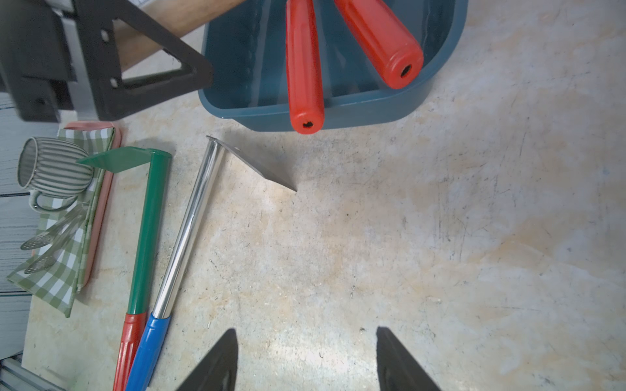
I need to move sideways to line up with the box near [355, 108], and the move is 3.5 cm to the right.
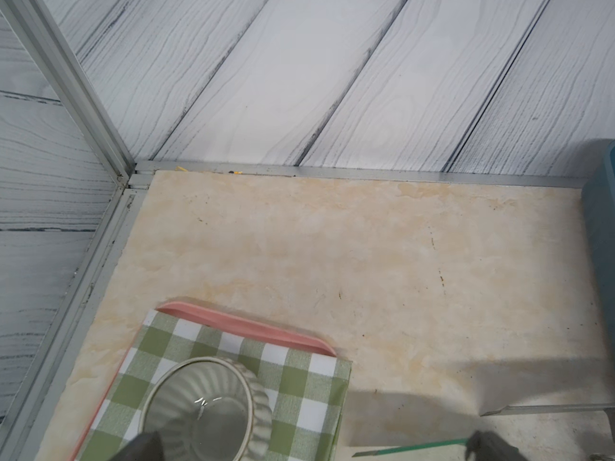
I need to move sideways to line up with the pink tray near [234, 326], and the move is 7.7 cm to the left.
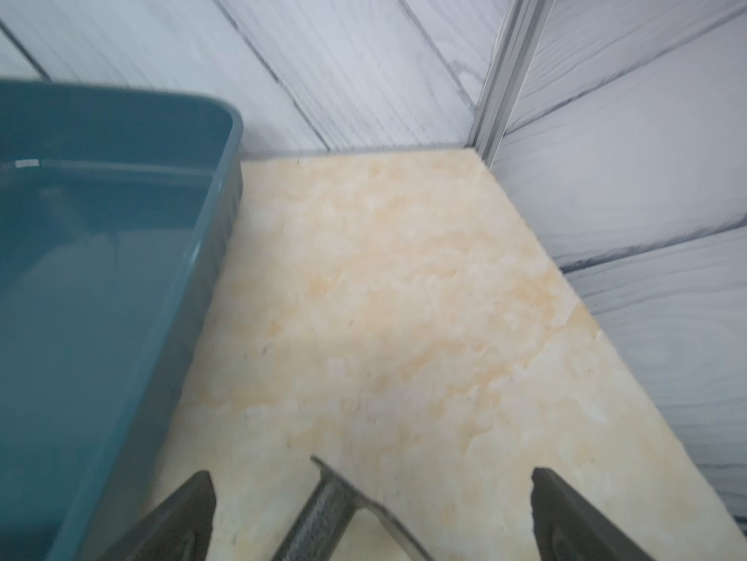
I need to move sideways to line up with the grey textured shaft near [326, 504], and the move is 2.3 cm to the left.
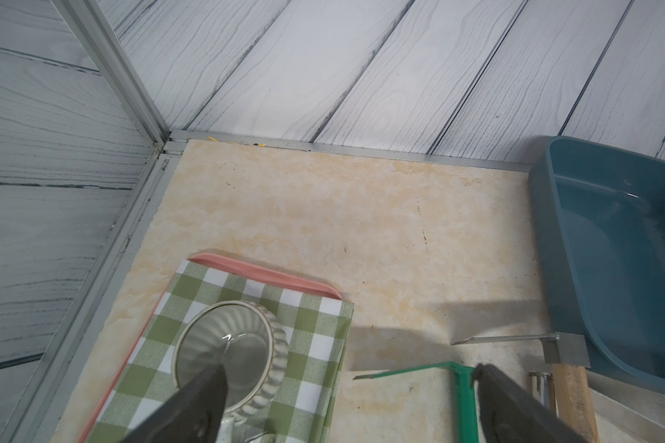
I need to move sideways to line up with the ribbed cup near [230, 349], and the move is 12.5 cm to the left.
